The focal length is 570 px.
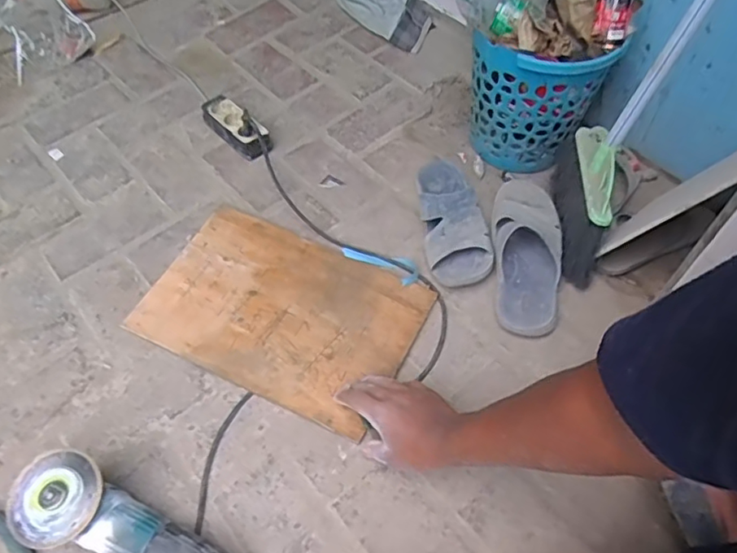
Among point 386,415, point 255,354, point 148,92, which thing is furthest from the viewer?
point 148,92

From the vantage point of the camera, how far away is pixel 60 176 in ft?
3.462

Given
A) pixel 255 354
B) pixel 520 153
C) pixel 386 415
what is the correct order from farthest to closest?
pixel 520 153
pixel 255 354
pixel 386 415

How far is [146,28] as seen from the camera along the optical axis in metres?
1.309

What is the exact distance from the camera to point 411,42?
1207mm

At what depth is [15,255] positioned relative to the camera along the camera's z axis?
950 millimetres

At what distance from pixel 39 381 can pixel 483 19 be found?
86.1cm

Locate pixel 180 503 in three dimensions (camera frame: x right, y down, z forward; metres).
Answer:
(-0.238, 0.287, 0.720)

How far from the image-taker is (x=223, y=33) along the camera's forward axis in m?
1.260

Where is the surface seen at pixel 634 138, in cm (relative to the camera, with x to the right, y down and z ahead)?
(48.6, -25.1, 103.9)

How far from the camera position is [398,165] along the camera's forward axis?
3.419 ft

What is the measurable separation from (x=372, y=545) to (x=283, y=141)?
71.1 centimetres

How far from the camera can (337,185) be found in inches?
39.38

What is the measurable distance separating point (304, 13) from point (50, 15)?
56.2 centimetres

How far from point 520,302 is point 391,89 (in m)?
0.550

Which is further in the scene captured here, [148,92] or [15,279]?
[148,92]

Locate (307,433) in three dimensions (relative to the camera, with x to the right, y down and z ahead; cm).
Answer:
(-8.1, 20.9, 76.1)

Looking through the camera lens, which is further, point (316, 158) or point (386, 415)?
point (316, 158)

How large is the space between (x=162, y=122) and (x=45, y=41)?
407mm

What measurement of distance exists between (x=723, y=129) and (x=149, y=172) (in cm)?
99.9

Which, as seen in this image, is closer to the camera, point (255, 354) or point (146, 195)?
point (255, 354)

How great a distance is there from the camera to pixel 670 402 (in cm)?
28.7

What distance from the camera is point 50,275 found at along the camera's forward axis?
928mm
